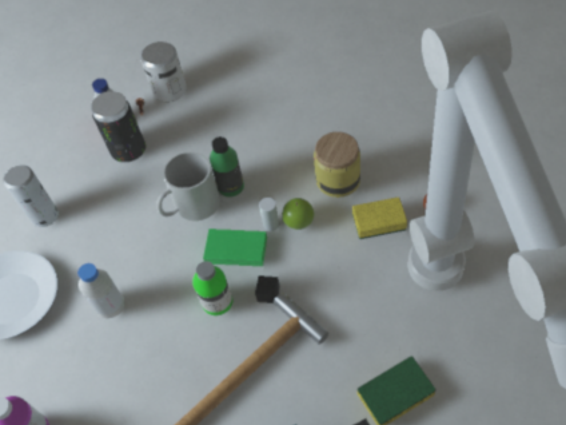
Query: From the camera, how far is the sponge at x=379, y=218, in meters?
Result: 1.30 m
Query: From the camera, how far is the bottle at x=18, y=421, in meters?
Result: 1.09 m
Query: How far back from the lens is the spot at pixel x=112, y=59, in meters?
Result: 1.64 m
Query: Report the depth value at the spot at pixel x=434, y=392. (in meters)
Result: 1.12 m
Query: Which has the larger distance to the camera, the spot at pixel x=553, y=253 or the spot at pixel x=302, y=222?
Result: the spot at pixel x=302, y=222
